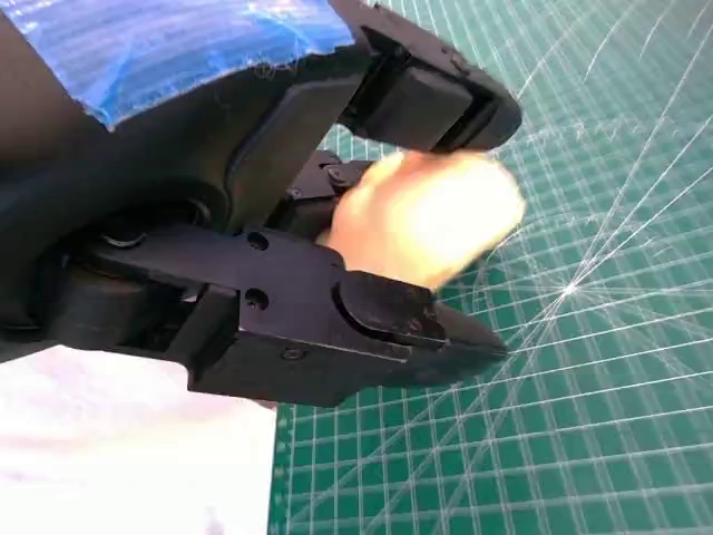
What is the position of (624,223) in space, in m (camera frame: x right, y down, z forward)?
(0.098, -0.017, 0.158)

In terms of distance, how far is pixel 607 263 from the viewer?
15.3 centimetres

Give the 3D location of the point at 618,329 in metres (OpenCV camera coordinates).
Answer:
(0.085, 0.019, 0.140)

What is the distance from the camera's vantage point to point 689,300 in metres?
0.135

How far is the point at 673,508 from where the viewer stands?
11.2cm

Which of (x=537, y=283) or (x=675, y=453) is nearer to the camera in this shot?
(x=675, y=453)

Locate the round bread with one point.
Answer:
(429, 215)

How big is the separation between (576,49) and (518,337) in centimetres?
16.0

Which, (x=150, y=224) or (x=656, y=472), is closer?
(x=150, y=224)

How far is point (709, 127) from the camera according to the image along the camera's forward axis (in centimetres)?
16.4

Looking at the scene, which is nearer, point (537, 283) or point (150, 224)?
point (150, 224)

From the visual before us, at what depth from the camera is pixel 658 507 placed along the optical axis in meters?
0.113

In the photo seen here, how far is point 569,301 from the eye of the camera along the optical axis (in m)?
0.152

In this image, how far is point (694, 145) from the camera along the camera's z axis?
16.2cm

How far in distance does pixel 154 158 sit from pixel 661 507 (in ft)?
0.467

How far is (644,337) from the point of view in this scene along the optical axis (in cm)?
13.5
